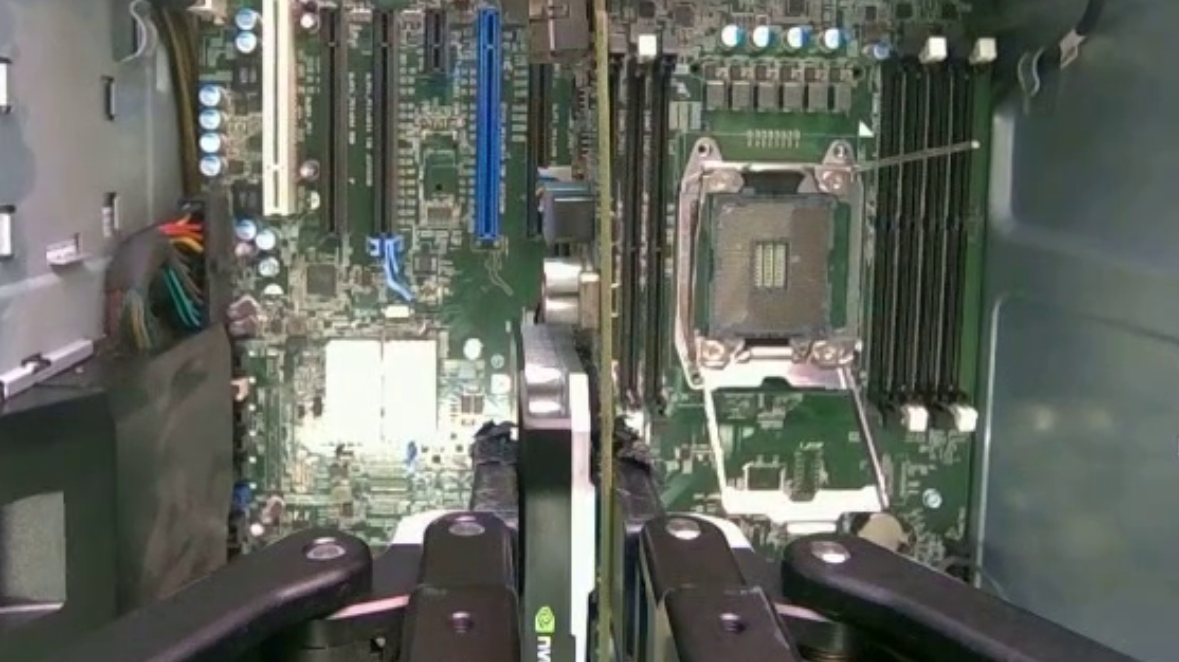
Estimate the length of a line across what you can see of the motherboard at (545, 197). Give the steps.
Real size ≈ 30.9 cm
Edge pixels: (225, 188), (983, 211)
Size in pixels = √((983 - 225)² + (211 - 188)²) = 758 px
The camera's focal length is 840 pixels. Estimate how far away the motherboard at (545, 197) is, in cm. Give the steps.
Distance from the camera = focal length × real size / size in pixels = 840 × 30.9 / 758 = 34.2 cm
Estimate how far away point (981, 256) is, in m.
0.344
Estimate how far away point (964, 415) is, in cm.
33.1
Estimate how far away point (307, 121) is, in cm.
33.3
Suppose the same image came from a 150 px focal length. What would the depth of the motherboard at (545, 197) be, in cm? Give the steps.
Distance from the camera = focal length × real size / size in pixels = 150 × 30.9 / 758 = 6.1 cm
